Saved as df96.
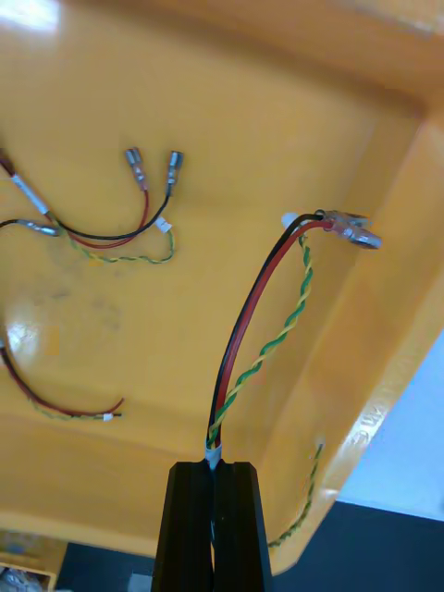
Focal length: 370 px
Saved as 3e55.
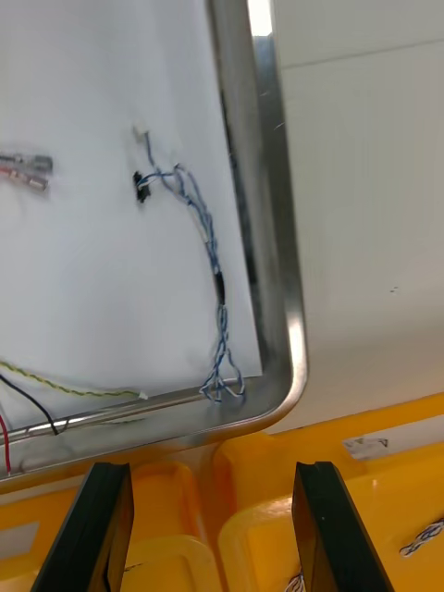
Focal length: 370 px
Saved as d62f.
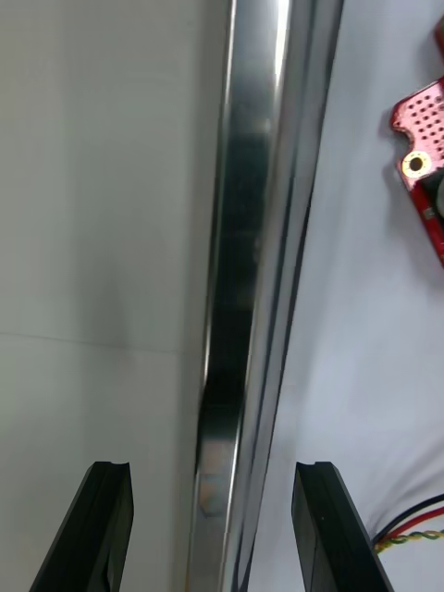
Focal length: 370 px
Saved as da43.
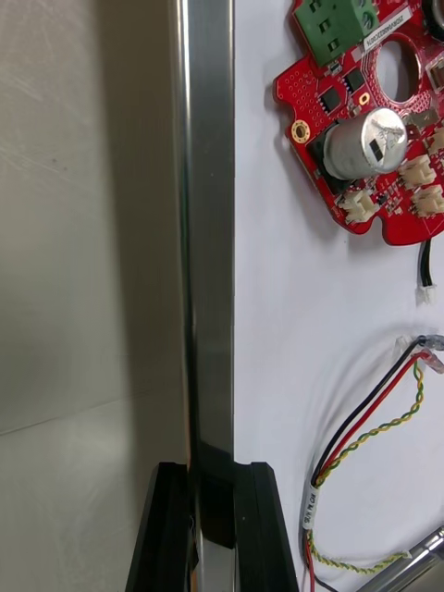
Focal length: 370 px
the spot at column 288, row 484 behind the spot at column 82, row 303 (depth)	65 millimetres
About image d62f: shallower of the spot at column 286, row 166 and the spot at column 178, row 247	the spot at column 286, row 166
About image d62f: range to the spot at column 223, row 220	70 millimetres
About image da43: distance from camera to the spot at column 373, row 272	149 millimetres
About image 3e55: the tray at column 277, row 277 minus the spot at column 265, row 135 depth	27 millimetres
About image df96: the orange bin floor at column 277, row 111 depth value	179 millimetres
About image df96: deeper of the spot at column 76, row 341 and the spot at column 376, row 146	the spot at column 76, row 341
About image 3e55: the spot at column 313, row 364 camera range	251 millimetres
